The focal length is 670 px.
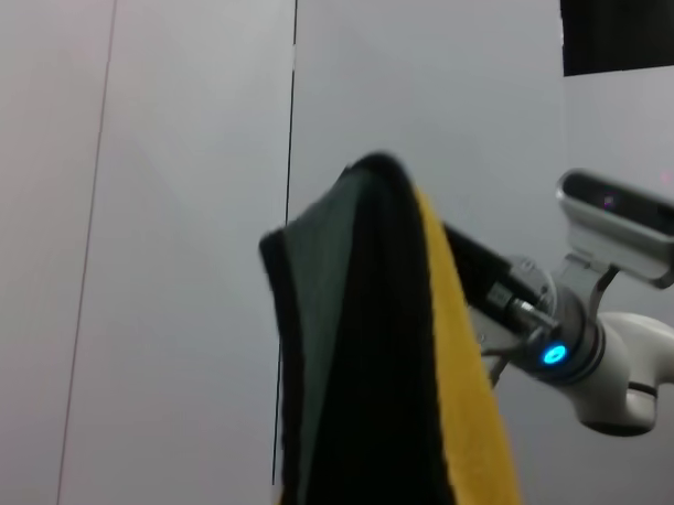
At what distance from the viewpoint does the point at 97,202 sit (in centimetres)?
61.1

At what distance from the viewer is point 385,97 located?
0.954m

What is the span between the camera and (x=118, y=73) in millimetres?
646

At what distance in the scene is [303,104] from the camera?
0.973 meters

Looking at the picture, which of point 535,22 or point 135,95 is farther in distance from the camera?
point 535,22

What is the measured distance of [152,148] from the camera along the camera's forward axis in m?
0.681

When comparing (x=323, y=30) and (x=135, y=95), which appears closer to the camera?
(x=135, y=95)

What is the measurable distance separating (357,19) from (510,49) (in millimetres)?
226

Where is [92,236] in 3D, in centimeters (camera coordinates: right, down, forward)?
(-21.9, -1.4, 60.5)

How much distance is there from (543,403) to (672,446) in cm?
14.7

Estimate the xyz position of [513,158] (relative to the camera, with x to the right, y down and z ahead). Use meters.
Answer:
(0.232, -0.124, 0.891)

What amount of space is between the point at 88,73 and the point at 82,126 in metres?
0.051

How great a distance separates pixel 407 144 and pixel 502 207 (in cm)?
15.6

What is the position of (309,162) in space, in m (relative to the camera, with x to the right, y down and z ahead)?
(-0.039, -0.126, 0.944)

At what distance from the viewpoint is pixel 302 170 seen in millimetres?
942

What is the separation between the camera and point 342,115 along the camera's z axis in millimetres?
958

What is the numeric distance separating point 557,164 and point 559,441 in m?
0.347

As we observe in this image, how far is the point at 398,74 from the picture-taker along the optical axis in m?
0.963

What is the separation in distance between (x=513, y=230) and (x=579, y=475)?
303mm

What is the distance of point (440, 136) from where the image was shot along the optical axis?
92.0 cm
